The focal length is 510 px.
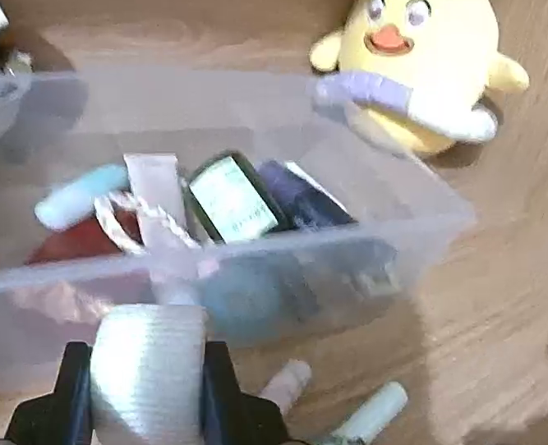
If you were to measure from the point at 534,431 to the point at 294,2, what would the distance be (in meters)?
0.403

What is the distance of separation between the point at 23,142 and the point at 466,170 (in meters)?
0.408

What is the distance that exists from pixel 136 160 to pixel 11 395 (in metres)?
0.170

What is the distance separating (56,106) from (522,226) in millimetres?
403

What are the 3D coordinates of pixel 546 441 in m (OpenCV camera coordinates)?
(0.167, 0.121, 0.245)

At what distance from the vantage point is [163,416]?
10.6 centimetres

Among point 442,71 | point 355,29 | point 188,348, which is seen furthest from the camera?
point 355,29

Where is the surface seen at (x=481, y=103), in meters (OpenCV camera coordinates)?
(0.212, -0.116, 0.469)

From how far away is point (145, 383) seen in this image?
107mm

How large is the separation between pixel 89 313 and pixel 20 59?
0.214 metres

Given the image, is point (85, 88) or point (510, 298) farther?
point (510, 298)

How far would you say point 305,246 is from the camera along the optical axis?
199mm

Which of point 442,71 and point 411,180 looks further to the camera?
point 442,71

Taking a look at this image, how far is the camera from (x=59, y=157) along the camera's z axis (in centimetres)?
29.0

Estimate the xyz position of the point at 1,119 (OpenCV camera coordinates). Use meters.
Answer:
(-0.154, -0.061, 0.256)

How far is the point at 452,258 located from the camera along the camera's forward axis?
36.0 centimetres

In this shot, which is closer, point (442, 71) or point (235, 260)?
point (235, 260)

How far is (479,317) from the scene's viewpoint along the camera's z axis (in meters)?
0.314

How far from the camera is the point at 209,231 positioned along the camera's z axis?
26.2cm

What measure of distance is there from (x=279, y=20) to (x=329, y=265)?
1.038 ft

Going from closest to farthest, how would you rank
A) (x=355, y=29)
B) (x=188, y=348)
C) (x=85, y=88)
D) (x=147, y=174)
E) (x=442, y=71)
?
(x=188, y=348)
(x=85, y=88)
(x=147, y=174)
(x=442, y=71)
(x=355, y=29)

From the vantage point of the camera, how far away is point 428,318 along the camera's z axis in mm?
299

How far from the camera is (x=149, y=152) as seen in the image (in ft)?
1.058
